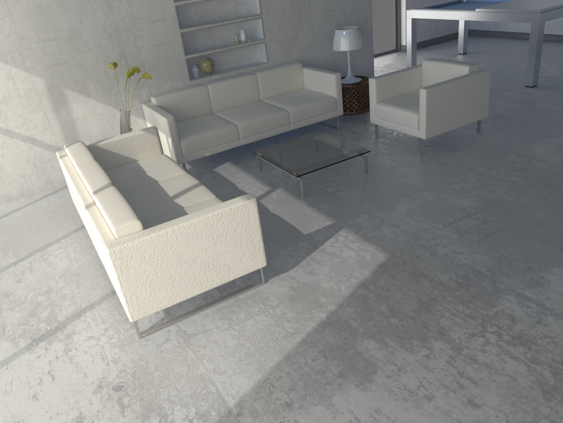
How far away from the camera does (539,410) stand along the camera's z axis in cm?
193

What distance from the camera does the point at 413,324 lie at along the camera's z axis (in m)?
2.45

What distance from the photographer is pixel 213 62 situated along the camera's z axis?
17.1 ft

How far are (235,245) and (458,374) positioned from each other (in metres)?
1.26

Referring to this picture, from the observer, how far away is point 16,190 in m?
4.61

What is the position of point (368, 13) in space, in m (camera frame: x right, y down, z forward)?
(1.04, -2.38, 5.88)

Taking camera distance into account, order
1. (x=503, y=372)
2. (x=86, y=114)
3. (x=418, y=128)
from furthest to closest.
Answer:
(x=86, y=114), (x=418, y=128), (x=503, y=372)

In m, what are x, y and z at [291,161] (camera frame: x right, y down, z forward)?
(0.09, -0.42, 4.08)

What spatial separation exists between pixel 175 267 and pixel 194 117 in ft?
9.21

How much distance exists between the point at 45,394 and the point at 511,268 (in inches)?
99.3

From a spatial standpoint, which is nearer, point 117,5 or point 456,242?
point 456,242

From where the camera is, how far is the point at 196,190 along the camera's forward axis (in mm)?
3314

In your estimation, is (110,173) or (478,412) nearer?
(478,412)

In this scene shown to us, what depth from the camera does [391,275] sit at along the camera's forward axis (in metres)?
2.83

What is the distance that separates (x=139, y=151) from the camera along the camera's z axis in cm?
402

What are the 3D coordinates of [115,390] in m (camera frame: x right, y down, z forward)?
(-0.78, 0.84, 2.30)

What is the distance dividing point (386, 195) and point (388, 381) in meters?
1.84

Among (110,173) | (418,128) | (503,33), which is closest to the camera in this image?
(110,173)

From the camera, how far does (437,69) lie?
4619 millimetres

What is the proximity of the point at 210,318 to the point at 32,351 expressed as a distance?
3.17 feet

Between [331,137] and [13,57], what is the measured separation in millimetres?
2875

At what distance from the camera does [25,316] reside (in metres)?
2.92

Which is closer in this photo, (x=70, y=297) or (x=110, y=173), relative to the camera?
(x=70, y=297)
